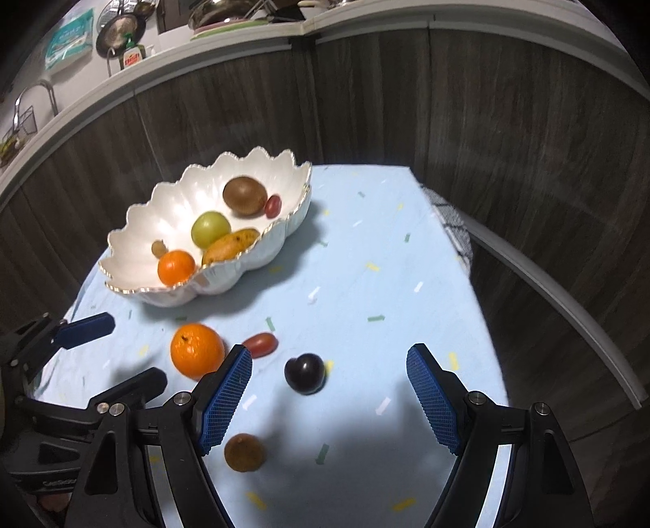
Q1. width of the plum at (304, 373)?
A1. 1.1 in

